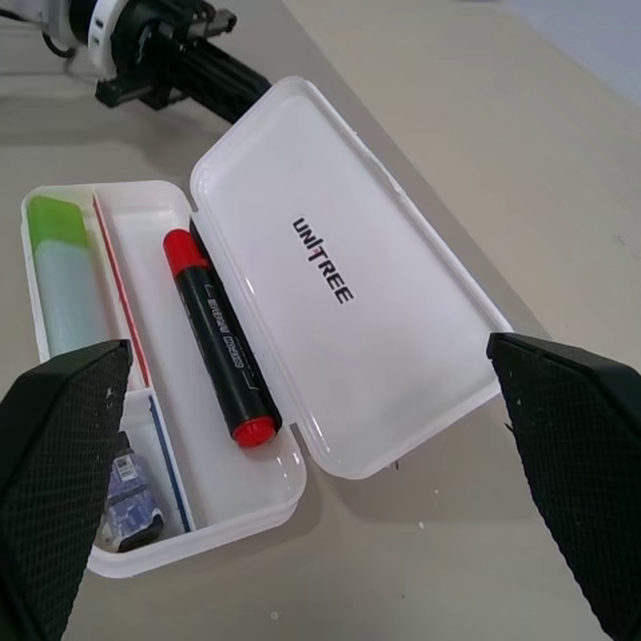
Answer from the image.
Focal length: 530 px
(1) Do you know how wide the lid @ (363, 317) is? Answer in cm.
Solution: 9
